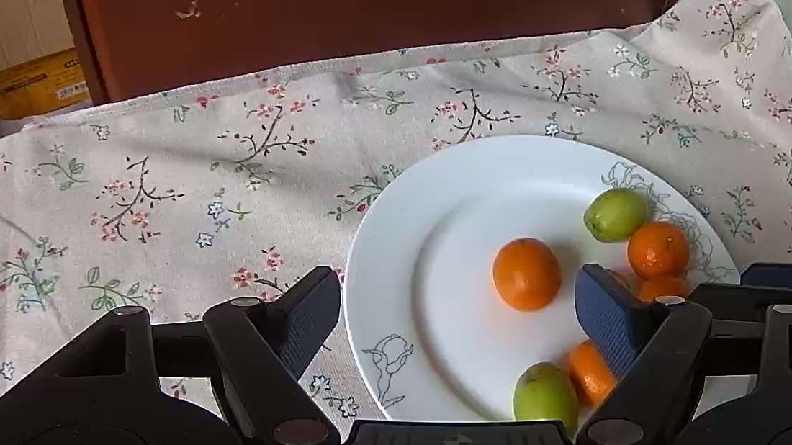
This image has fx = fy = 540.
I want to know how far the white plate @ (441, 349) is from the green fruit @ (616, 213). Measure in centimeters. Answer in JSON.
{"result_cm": 11}
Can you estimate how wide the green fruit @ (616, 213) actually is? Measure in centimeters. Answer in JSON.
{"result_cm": 3}
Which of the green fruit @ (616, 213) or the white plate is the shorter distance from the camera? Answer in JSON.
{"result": "white plate"}
